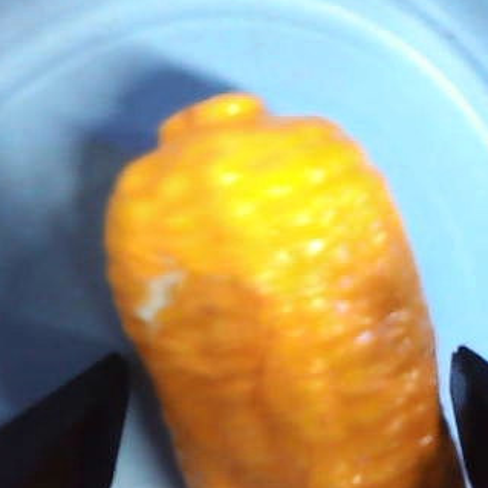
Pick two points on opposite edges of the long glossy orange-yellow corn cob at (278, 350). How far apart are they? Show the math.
Actual span ≈ 4.5 cm
Edges: (157, 386), (425, 307)
Apparent span = √((425 − 157)² + (386 − 307)²) = 279 px
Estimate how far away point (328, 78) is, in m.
0.161
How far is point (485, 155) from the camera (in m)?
0.181
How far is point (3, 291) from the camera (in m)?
0.128
